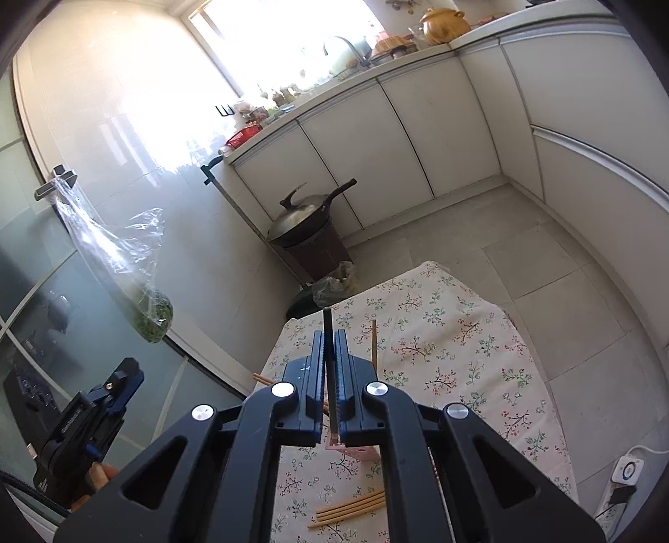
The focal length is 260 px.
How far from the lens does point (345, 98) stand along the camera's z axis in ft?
2.977

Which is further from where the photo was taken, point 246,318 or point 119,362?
point 246,318

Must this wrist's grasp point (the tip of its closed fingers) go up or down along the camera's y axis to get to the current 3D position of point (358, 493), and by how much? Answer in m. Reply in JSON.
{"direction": "down", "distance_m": 0.299}

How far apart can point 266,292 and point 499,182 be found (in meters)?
1.269

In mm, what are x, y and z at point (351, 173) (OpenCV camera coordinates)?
(101, -476, 1129)

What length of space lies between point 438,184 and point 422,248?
1.123 ft

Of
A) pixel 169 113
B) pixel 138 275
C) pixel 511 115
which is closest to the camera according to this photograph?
pixel 138 275

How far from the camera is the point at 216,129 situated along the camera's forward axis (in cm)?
111.9

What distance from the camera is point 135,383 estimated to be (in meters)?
0.185

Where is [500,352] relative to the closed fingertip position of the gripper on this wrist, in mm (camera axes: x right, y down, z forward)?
(279, 89, 213)

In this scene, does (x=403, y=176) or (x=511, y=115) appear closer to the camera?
(x=511, y=115)

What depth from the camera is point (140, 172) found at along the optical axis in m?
0.612

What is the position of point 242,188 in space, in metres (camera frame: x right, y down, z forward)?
(-0.433, -0.436, 1.170)

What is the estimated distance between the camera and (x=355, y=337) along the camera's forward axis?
0.547 m

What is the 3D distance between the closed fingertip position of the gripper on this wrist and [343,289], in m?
0.892

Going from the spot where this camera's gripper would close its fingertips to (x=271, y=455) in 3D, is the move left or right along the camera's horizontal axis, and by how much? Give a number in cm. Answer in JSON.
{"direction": "left", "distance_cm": 1.6}

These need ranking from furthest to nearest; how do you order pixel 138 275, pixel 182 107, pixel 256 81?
pixel 256 81
pixel 182 107
pixel 138 275

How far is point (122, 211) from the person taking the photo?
52.9cm

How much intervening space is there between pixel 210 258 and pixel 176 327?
376 mm

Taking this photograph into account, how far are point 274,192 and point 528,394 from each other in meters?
1.251

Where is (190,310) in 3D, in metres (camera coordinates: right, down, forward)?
(-0.415, 0.102, 0.684)

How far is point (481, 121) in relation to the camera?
2.854ft

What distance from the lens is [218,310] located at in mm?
792

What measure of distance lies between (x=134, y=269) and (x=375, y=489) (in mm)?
528

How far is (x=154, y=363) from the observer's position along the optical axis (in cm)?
44.3

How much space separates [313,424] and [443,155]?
124.2 cm

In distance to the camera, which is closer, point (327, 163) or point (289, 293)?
point (327, 163)
